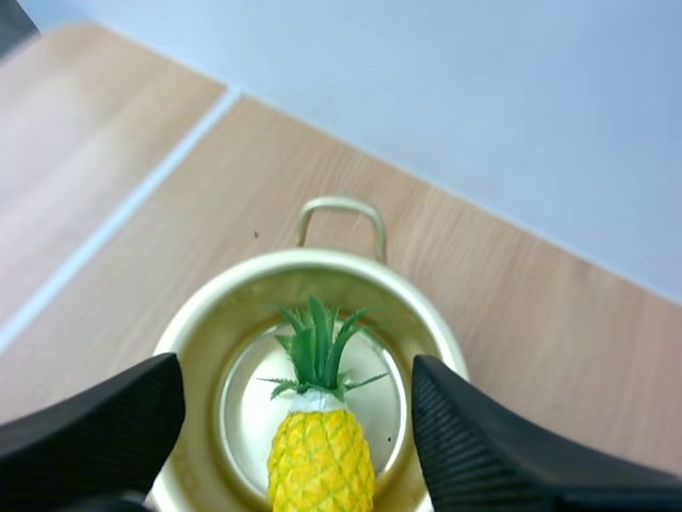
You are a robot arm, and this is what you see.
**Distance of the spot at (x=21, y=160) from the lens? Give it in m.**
It's 0.36 meters away.

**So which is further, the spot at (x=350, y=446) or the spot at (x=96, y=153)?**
My answer is the spot at (x=96, y=153).

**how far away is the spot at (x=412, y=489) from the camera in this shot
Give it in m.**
It's 0.21 meters away.

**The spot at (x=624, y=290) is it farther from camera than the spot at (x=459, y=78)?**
yes

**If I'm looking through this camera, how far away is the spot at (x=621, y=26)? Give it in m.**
Maybe 0.18 meters.

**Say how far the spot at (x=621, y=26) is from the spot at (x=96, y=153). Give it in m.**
Close to 0.39 meters.

